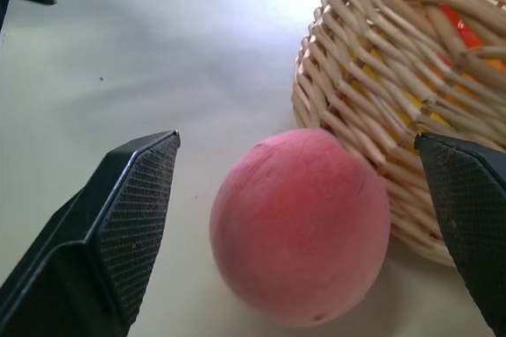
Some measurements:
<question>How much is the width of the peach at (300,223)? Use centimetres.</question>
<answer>6.3cm</answer>
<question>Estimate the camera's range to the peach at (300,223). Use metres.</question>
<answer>0.109m</answer>
